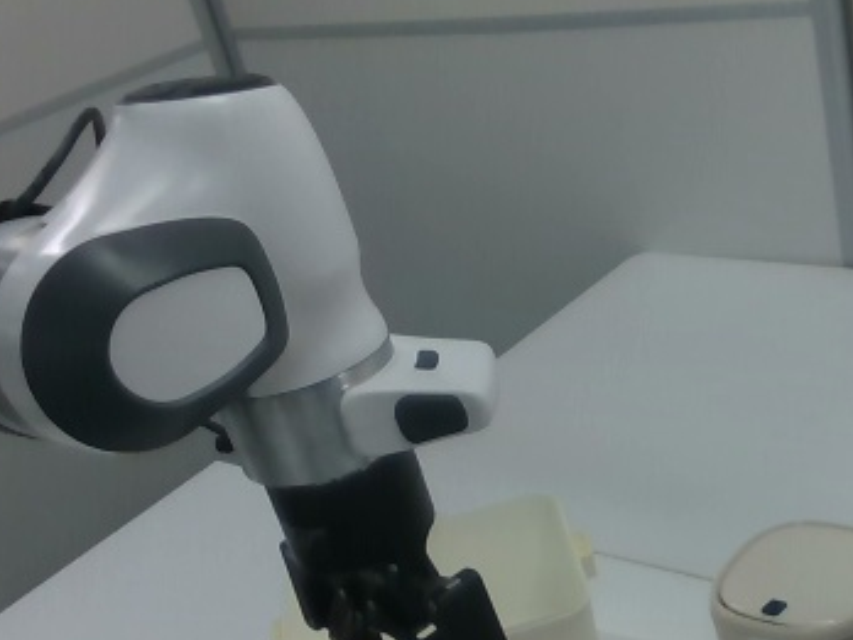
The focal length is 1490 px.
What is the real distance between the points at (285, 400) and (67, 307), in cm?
11.8
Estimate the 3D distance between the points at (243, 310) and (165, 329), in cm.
3.7
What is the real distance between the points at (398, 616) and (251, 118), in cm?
25.3
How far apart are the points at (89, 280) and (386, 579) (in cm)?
22.2
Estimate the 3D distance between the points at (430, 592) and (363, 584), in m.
0.049
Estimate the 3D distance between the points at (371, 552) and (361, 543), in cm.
0.7
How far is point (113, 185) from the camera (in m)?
0.607
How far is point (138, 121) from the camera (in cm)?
61.9
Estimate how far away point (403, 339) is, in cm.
72.3
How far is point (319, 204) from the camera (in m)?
0.653
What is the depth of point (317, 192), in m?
0.652
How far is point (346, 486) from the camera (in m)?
0.709
